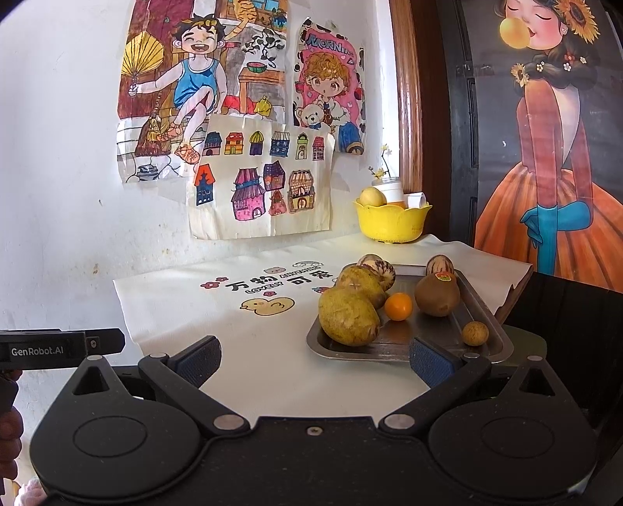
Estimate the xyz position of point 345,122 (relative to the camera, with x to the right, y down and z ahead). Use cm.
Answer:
(8.3, -40.4, 72.7)

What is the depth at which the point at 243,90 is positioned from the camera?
52.7 centimetres

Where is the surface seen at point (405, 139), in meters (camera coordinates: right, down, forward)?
(0.264, -0.381, 0.769)

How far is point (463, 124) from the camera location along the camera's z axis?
2.672ft

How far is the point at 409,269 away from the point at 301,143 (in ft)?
1.289

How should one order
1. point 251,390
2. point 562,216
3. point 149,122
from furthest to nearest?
point 562,216 > point 149,122 > point 251,390

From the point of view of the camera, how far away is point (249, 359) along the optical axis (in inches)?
10.36

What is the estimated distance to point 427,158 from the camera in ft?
2.564

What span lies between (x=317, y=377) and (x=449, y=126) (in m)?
0.966

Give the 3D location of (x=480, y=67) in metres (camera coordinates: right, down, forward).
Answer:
(0.563, -0.687, 0.692)

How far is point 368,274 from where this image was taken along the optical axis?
358mm

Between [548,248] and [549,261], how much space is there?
0.044 metres

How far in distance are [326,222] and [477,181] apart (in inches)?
21.57

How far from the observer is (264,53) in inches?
20.74

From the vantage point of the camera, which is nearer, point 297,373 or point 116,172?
point 297,373

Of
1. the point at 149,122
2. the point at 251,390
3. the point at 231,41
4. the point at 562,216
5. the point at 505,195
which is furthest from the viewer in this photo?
the point at 505,195

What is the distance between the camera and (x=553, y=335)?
72.3 cm

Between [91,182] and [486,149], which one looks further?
[486,149]

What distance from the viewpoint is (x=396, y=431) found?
52 mm

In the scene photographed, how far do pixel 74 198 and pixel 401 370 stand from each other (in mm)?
563

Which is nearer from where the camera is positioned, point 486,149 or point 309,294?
point 309,294

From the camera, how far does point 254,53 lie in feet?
1.679

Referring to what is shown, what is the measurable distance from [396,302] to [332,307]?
91 mm
